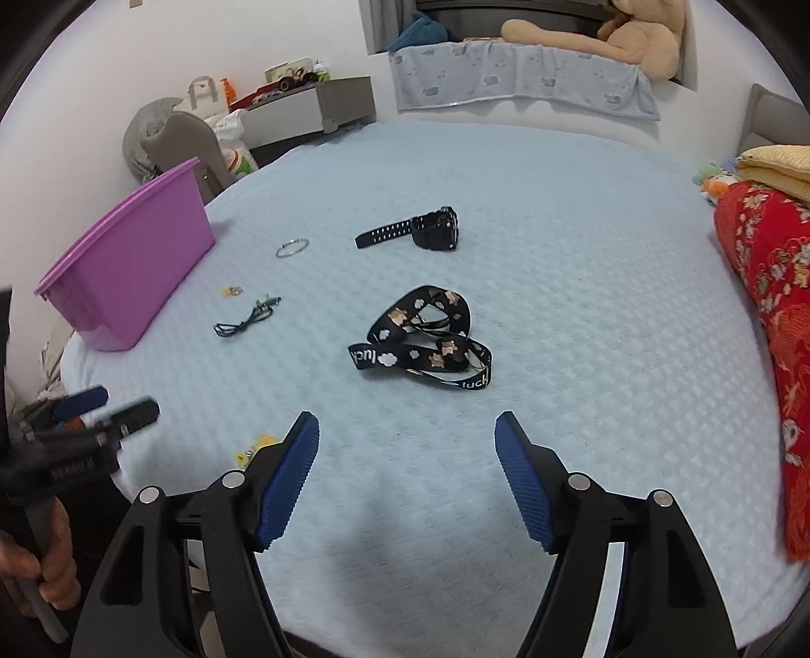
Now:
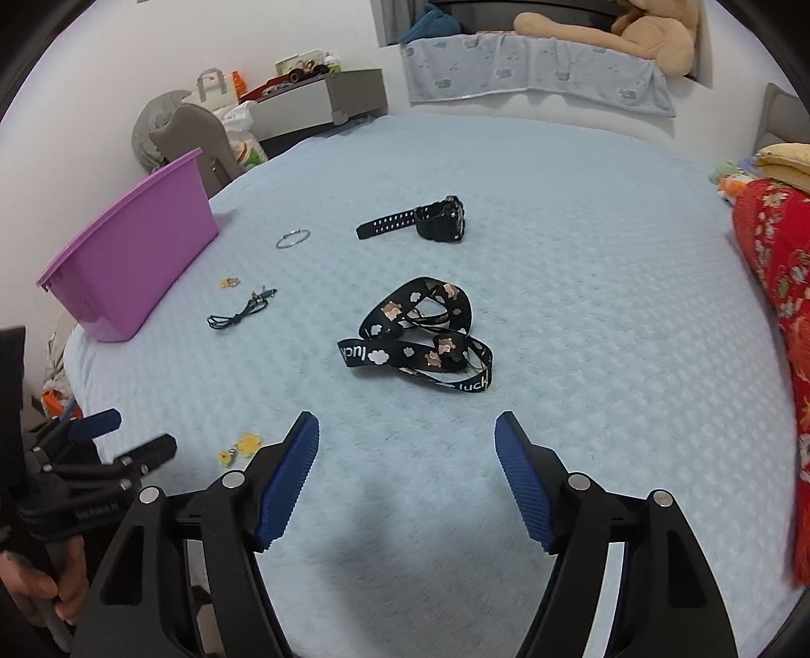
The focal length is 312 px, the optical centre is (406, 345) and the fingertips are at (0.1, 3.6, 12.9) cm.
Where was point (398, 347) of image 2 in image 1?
[405, 350]
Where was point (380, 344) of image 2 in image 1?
[388, 348]
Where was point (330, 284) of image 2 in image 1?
[333, 292]
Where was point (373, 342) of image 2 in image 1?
[382, 346]
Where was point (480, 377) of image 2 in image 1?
[481, 376]
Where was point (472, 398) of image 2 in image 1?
[474, 394]
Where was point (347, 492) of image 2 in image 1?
[365, 485]
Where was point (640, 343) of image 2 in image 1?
[625, 341]
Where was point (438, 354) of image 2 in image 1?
[442, 356]
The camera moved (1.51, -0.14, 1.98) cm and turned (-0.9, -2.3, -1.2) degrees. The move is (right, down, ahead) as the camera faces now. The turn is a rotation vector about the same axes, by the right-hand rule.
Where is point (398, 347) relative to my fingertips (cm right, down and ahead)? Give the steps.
In image 1: (405, 350)
Lens distortion: small
Corrected for the turn = (405, 350) rotated by (0.9, 2.3, 1.2) degrees = (417, 345)
Disparity in x = 417 - 398 = 19 px
Pixels from centre = 417 - 406 = 11 px
Depth = (focal length * move right - pixels from centre * move ahead) / disparity = (312 * 1.51 - 11 * 1.98) / 19 = (471.12 - 21.78) / 19 = 449.34 / 19 = 23.6 cm
Right of the camera = (x - centre x) * depth / focal length = (398 - 406) * 23.6 / 312 = -0.6 cm
Down from the camera = (y - centre y) * depth / focal length = (347 - 345) * 23.6 / 312 = 0.2 cm
Offset = (right, down, depth) - fingertips = (-0.6, 0.2, 23.6) - (0.1, 3.6, 12.9) = (-0.7, -3.4, 10.7) cm
If I closed now, would that point be between the fingertips? no
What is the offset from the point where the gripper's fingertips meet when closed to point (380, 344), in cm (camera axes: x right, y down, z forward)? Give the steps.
In image 1: (388, 348)
Lens distortion: small
Corrected for the turn = (388, 348) rotated by (0.9, 2.3, 1.2) degrees = (401, 343)
Disparity in x = 401 - 380 = 21 px
Pixels from centre = 401 - 406 = -5 px
Depth = (focal length * move right - pixels from centre * move ahead) / disparity = (312 * 1.51 - (-5) * 1.98) / 21 = (471.12 - (-9.9)) / 21 = 481.02 / 21 = 22.9 cm
Right of the camera = (x - centre x) * depth / focal length = (380 - 406) * 22.9 / 312 = -1.9 cm
Down from the camera = (y - centre y) * depth / focal length = (344 - 345) * 22.9 / 312 = -0.1 cm
Offset = (right, down, depth) - fingertips = (-1.9, -0.1, 22.9) - (0.1, 3.6, 12.9) = (-2.0, -3.7, 10.0) cm
If I closed now, would that point be between the fingertips? no
